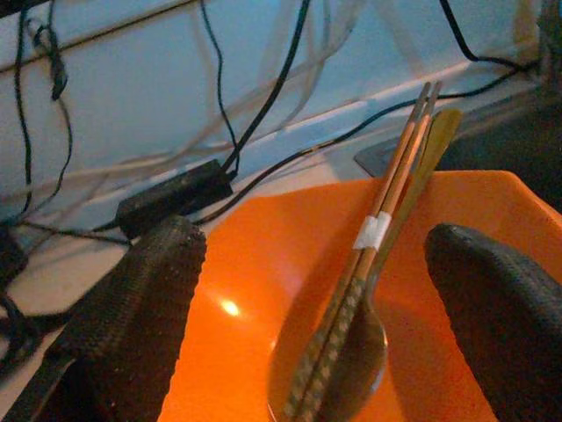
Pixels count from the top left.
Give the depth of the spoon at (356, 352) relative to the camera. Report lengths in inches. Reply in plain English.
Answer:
The depth is 6.2 inches.
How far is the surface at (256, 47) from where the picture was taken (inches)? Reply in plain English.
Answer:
Maybe 15.0 inches.
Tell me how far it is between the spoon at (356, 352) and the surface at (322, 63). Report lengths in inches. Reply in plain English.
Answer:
Close to 13.7 inches.
